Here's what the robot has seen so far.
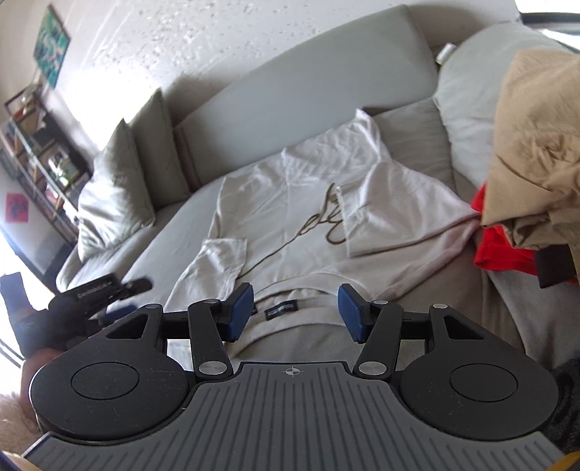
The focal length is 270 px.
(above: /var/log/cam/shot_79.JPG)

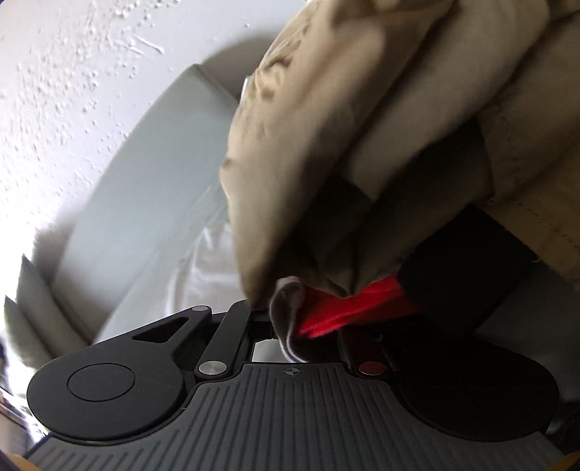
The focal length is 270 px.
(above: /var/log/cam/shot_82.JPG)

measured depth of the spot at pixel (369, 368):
0.058 m.
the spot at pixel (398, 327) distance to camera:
0.075 m.
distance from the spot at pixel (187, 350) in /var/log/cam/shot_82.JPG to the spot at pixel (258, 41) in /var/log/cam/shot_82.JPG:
0.677 m.
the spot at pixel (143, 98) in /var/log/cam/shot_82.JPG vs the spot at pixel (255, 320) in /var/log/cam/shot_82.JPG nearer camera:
The spot at pixel (255, 320) in /var/log/cam/shot_82.JPG.
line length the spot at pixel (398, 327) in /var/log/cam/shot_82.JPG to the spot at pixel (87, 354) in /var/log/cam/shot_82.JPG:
0.091 m.
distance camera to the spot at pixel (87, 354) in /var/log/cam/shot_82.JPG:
0.052 m.
